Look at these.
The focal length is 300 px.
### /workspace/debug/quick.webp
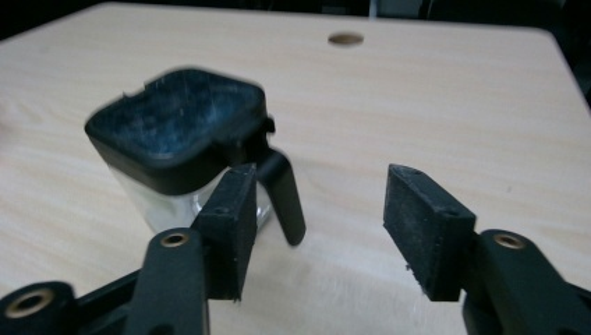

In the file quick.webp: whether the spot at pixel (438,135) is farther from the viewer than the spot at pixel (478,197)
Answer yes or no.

Yes

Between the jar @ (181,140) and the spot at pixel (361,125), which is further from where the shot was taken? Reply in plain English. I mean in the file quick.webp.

Looking at the spot at pixel (361,125) and the jar @ (181,140), the one further back is the spot at pixel (361,125).

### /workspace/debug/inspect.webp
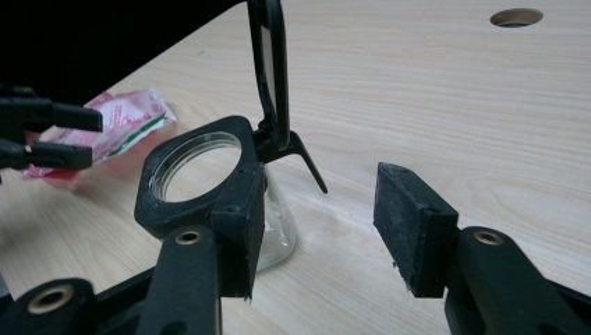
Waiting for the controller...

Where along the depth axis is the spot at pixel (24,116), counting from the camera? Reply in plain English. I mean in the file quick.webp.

Measured from the camera, the spot at pixel (24,116) is 324 millimeters away.

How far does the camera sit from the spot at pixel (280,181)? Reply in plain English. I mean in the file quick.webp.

Relative to the camera, the spot at pixel (280,181) sits at a depth of 140 millimeters.

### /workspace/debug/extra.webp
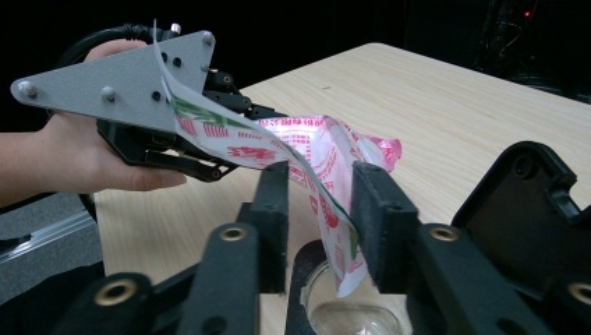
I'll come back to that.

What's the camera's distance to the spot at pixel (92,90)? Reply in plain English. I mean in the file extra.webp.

In camera coordinates, the spot at pixel (92,90) has a depth of 132 millimeters.

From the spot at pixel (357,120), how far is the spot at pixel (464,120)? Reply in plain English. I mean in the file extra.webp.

Measured in 3D, the distance from the spot at pixel (357,120) to the spot at pixel (464,120) is 142 millimeters.

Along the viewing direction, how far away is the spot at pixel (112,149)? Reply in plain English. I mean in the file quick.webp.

The distance between the lens and the spot at pixel (112,149) is 129 millimeters.

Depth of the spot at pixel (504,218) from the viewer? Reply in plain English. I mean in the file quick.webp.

The spot at pixel (504,218) appears at a camera distance of 194 millimeters.

